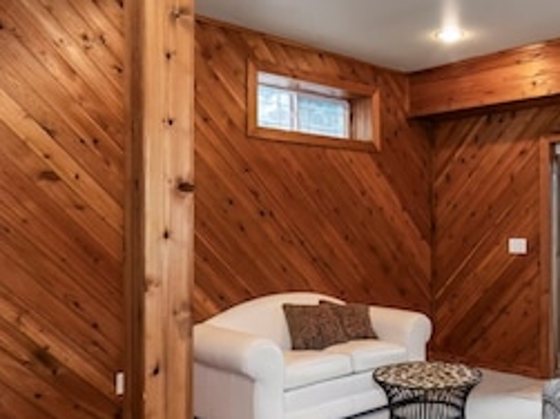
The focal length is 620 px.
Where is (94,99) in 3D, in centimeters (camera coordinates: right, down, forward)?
(-100, -62, 399)

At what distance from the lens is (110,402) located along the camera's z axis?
12.9 ft

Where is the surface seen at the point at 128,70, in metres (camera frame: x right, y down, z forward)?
(-0.52, -0.50, 2.51)

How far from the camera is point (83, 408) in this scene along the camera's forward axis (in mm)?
3840

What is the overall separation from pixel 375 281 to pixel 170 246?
313 centimetres

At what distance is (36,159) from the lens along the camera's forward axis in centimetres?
379

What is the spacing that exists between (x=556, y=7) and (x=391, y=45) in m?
1.34

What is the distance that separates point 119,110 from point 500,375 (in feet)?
11.4

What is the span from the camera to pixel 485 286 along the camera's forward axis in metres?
5.16

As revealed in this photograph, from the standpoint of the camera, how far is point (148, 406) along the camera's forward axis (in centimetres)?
232

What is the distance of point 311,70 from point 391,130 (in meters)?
0.93

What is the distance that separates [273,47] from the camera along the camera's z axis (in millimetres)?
4764

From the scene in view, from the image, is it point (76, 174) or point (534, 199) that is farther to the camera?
point (534, 199)

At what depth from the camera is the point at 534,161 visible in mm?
4836

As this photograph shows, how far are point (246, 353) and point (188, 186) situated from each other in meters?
1.35

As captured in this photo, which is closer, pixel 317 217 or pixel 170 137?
pixel 170 137

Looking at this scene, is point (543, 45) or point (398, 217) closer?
point (543, 45)

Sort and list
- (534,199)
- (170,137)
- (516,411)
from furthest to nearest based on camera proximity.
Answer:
(534,199), (516,411), (170,137)

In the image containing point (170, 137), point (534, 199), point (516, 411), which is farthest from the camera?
point (534, 199)

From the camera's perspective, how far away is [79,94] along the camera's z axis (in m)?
3.94

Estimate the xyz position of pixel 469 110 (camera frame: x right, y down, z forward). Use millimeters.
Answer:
(1596, -831, 5069)

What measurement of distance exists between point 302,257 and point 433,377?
1.84 meters

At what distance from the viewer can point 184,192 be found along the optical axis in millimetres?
2451
